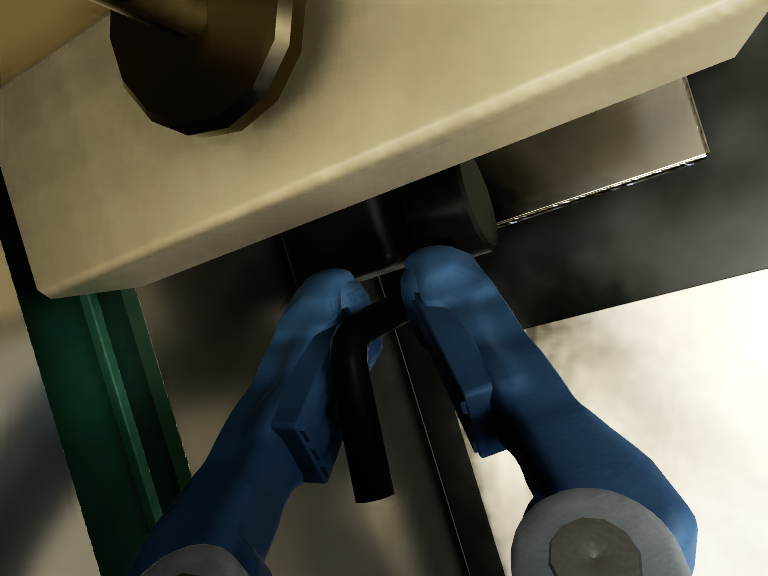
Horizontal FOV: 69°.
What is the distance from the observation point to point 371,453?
0.091 meters

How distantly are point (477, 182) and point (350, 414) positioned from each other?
0.110 metres

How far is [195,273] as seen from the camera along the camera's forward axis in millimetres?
142

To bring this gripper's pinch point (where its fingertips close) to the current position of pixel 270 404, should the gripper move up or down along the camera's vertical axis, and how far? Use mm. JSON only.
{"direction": "down", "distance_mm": 17}

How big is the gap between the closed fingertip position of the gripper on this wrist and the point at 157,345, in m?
0.054

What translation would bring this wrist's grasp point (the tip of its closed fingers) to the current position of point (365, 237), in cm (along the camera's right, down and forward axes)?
(-0.7, -1.7, 3.8)

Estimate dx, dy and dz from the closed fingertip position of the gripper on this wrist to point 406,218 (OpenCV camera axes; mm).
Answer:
(5, -23, 46)

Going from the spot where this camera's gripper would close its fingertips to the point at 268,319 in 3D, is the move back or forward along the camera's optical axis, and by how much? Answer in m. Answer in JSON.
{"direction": "forward", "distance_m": 0.041}

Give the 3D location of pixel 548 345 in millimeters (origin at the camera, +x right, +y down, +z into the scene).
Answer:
(61, 21, 207)

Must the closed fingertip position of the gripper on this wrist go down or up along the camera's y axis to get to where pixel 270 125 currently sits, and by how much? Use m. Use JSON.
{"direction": "up", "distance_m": 0.025}

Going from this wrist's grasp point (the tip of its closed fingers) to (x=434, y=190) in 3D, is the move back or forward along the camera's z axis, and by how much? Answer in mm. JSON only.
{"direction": "forward", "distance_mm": 41}

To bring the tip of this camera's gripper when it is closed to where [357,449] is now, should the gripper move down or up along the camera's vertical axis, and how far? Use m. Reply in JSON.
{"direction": "down", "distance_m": 0.024}

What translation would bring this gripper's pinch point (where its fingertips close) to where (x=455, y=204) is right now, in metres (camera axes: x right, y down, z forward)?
(0.019, -0.027, 0.039)

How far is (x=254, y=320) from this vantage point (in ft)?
0.519

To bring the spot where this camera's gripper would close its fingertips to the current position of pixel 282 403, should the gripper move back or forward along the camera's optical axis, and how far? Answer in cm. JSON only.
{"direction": "back", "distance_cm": 3.0}

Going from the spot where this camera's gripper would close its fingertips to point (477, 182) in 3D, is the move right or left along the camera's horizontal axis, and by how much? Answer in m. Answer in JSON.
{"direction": "right", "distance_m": 0.029}

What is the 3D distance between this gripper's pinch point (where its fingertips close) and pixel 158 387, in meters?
0.056

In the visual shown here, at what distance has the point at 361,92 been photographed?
7.2 centimetres
